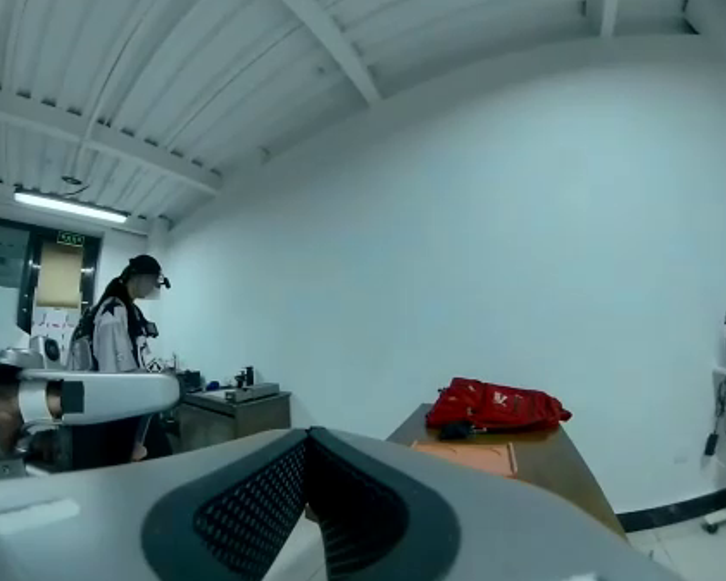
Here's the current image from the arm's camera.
Q1. Compare pixel column 513, row 223 with pixel column 252, row 333: which one is closer to the camera?
A1. pixel column 513, row 223

Q2. I want to know how far the box located at column 466, row 454 is from the camera. Use metres. It may not be in the frame, in which case answer "null".
A2. 0.53m

Q3. Estimate the camera's range to pixel column 497, row 204. Use metres.
A3. 1.25m

